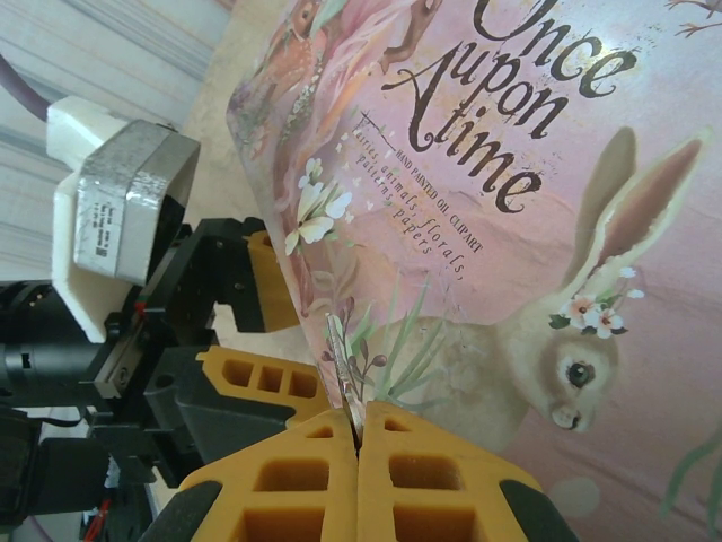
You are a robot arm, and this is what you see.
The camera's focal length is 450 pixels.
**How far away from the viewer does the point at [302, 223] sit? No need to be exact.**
Approx. 16 centimeters.

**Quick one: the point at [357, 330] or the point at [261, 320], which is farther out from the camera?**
The point at [261, 320].

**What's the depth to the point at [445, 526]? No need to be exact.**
Approx. 6 centimeters.

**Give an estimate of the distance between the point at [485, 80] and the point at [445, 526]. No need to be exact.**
Approx. 12 centimeters.

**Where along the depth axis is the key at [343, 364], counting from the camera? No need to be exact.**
Approx. 13 centimeters.

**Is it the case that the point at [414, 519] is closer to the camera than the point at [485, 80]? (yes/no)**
Yes.

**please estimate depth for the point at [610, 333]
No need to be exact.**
Approx. 10 centimeters.

